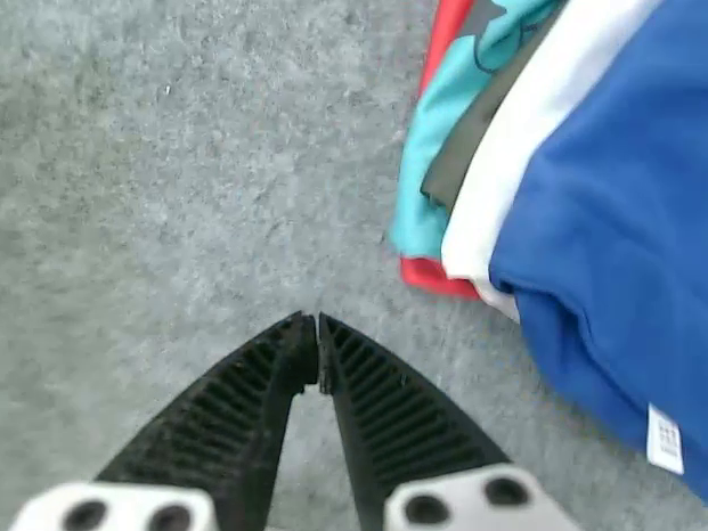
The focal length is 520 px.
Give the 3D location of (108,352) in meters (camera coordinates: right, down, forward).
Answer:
(-0.112, 0.040, 0.238)

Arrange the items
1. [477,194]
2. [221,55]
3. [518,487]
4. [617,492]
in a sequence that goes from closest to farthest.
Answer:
[518,487], [477,194], [221,55], [617,492]

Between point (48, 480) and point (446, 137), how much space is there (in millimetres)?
239

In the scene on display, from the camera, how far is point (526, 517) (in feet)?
0.241

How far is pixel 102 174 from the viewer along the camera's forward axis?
22.8 cm

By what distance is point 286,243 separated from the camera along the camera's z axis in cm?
23.7

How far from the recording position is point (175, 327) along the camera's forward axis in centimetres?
23.8

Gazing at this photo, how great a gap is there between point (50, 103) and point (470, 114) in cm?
17.9

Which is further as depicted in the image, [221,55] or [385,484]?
[221,55]

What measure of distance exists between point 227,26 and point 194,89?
0.100 ft

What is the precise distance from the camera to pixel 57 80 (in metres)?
0.223

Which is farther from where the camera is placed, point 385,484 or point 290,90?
point 290,90

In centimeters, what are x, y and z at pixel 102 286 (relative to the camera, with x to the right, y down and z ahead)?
(-11.4, 0.9, 23.4)

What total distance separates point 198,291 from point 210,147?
0.065 m

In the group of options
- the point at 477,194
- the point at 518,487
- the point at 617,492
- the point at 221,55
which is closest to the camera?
the point at 518,487

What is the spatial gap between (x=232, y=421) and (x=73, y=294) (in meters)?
0.177

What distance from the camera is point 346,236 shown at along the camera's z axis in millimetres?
238

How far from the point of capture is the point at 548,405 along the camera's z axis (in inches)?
10.09

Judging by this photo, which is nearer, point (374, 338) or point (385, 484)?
point (385, 484)

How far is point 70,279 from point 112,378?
1.94 inches

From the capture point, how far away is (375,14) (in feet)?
0.744

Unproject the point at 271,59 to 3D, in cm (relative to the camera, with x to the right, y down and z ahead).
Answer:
(-3.6, -9.0, 22.6)

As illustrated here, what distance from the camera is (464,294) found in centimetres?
22.7
